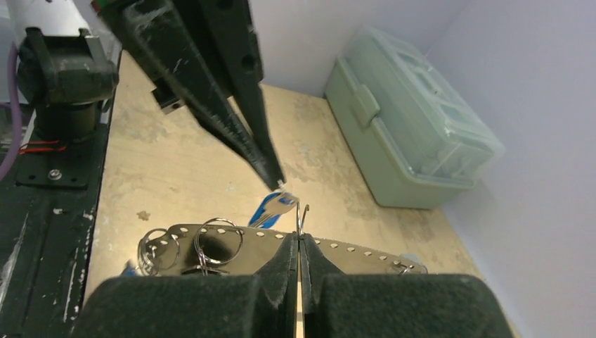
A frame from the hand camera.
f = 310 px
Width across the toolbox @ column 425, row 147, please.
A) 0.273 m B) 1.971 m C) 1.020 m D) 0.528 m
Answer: A
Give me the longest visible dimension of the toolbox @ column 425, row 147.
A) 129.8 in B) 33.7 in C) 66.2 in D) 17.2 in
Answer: D
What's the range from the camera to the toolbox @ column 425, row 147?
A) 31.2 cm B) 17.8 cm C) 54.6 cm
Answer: C
